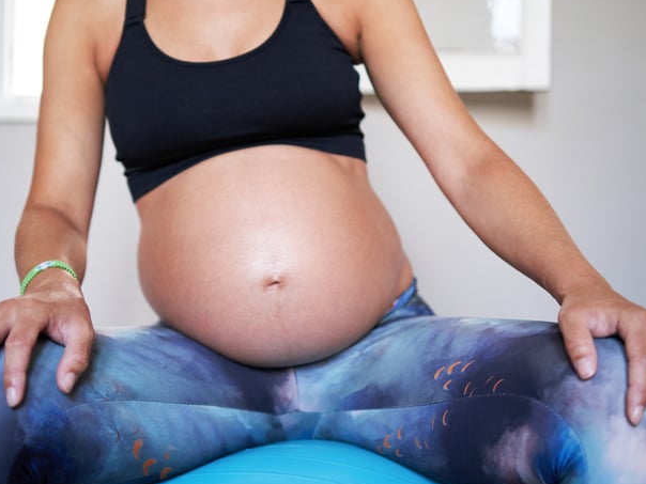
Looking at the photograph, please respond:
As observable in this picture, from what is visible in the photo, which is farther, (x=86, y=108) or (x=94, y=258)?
(x=94, y=258)

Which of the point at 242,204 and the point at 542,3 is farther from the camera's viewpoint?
the point at 542,3

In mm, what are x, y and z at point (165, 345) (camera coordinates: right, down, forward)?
(-204, 134, 1014)

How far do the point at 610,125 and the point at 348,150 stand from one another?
46.6 inches

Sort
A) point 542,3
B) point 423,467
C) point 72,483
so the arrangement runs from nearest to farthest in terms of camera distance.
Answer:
point 72,483, point 423,467, point 542,3

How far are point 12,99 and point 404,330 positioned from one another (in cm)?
146

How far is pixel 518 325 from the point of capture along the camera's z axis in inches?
37.0

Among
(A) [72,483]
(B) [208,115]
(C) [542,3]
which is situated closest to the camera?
(A) [72,483]

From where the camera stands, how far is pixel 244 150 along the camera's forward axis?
1177 mm

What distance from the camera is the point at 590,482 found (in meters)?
0.72

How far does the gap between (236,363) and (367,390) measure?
19 centimetres

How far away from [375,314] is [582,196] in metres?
1.21

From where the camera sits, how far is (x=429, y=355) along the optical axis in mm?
997

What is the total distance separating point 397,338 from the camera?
1092 millimetres

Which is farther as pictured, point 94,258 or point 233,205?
point 94,258

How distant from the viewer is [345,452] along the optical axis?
1.01 m

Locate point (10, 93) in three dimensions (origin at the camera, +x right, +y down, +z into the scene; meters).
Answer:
(-0.84, -0.40, 2.11)

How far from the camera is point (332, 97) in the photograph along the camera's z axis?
47.1 inches

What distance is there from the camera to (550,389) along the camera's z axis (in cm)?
77

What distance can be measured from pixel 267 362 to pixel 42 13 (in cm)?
149

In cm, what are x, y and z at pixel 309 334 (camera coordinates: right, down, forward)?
(-2, 13, 107)

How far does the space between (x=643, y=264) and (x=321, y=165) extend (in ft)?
4.34

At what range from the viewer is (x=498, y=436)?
2.68 feet
